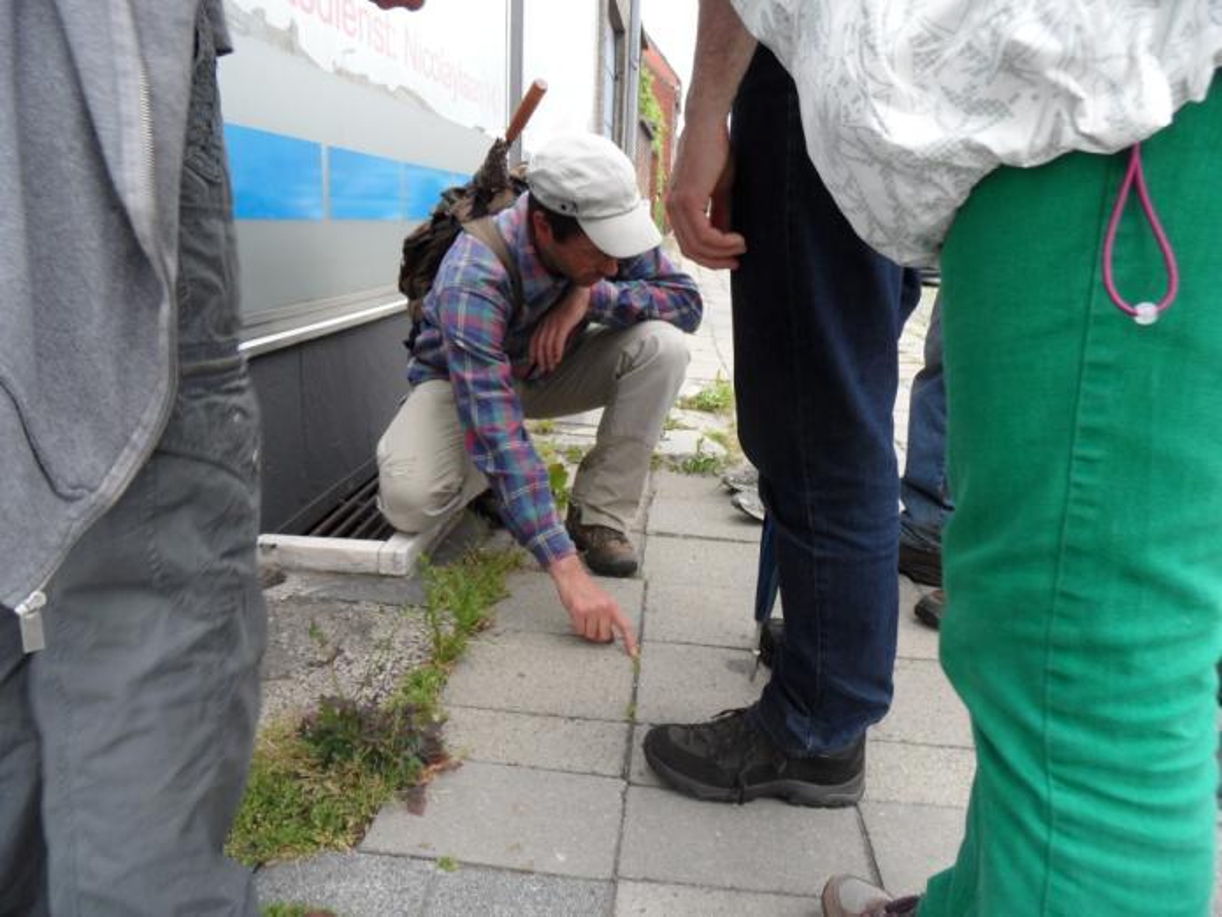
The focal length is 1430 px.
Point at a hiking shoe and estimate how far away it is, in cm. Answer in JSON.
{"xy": [750, 765], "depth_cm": 184.5}
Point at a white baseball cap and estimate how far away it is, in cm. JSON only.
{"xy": [594, 192], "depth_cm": 233.9}
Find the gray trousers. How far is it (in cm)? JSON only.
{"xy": [567, 389], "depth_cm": 285.6}
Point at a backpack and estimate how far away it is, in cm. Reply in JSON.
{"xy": [445, 234], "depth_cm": 265.6}
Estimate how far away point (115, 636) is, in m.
1.306
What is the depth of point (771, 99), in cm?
161.0
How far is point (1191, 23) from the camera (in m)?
1.152
